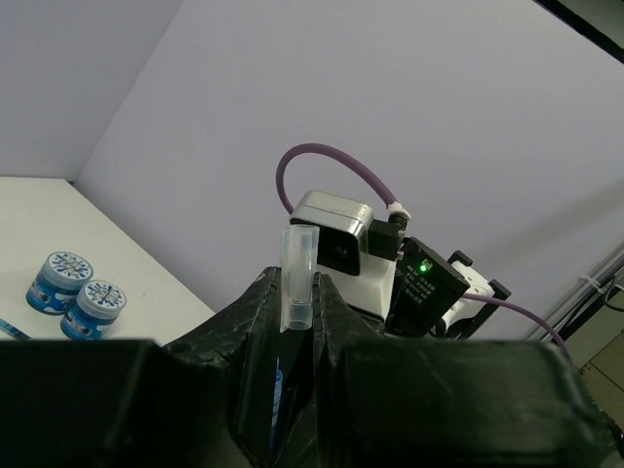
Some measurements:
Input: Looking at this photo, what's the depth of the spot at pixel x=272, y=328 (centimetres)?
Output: 11.2 centimetres
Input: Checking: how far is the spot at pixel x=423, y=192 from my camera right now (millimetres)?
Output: 757 millimetres
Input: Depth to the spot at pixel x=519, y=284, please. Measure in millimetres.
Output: 738 millimetres
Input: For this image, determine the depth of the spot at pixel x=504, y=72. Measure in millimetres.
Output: 701 millimetres
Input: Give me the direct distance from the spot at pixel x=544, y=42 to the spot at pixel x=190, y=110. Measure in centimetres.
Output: 70.8 centimetres
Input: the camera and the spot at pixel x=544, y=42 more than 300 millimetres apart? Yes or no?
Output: Yes
